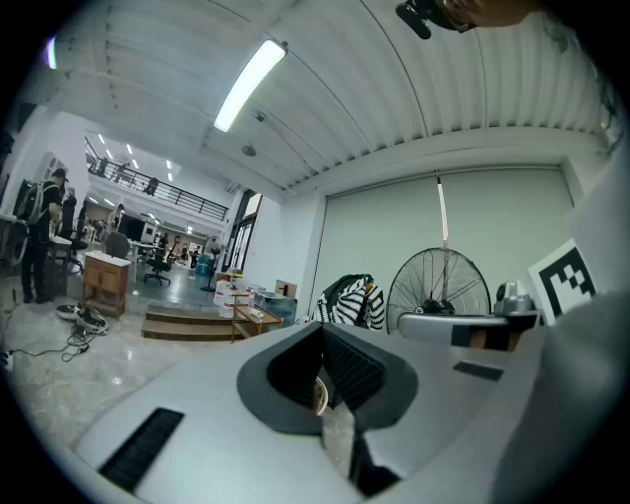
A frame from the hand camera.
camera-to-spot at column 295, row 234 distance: 8 ft
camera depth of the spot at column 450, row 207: 4 ft
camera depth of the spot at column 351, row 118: 4 ft
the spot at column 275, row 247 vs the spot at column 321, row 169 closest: the spot at column 321, row 169
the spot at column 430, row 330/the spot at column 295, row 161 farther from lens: the spot at column 295, row 161
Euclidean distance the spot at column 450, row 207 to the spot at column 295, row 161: 7 ft
